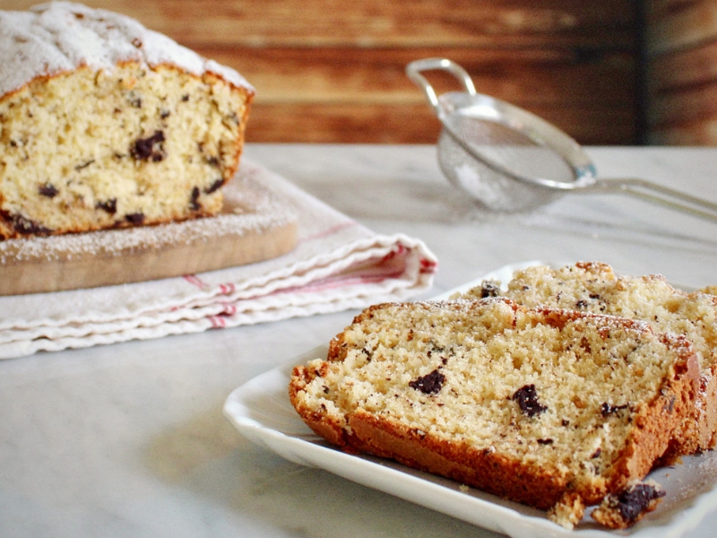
> camera to the chocolate chip at 636,500 distance pls
I need it in cm. Roughly is fine. Say it as you would aloud.
thirty-one centimetres
> camera to point 581,338 distance pls
I need it in cm. Roughly is fine. Say it as you would aloud.
thirty-six centimetres
> camera to point 518,383 distance pls
I need it in cm. Roughly is fine. Say it as you would aloud.
thirty-six centimetres
> camera to point 538,276 distance pls
I need it in cm. Roughly is fine. Say it as you would aloud.
forty-two centimetres
> camera to point 616,295 distance pls
I need it in cm. Roughly is fine. Say it as you would aloud.
forty centimetres
> Could you work out the distance between the chocolate chip at 636,500 and point 538,276, in cm? Roughly is fine. Say it as you would aloud.
thirteen centimetres
